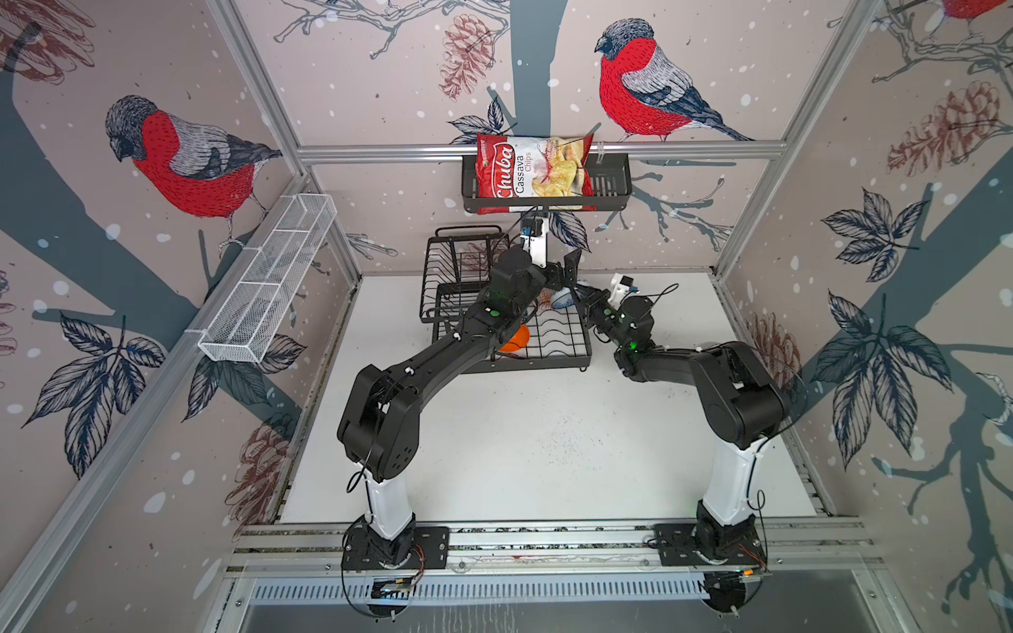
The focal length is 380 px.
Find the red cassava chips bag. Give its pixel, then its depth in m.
(507, 166), 0.905 m
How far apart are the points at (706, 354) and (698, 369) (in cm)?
3.1
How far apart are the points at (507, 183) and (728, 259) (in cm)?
79.0
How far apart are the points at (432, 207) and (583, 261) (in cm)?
51.0
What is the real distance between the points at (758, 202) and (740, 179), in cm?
8.6
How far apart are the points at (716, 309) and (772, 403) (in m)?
0.69
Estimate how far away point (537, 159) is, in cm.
88.9
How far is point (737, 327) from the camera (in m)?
1.15
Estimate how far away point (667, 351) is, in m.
0.69
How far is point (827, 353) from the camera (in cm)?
85.0
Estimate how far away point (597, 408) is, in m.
0.94
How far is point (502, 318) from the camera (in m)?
0.65
